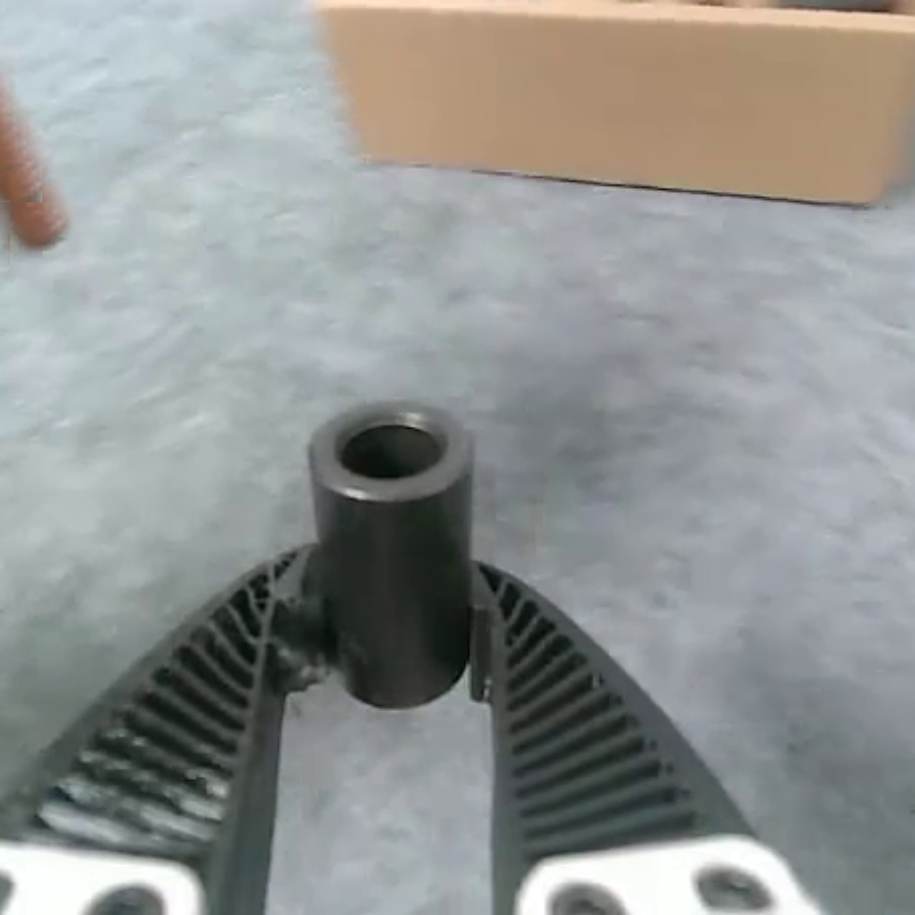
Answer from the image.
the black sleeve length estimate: 42 mm
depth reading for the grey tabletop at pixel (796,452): 261 mm
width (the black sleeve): 20 mm
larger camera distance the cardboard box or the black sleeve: the cardboard box
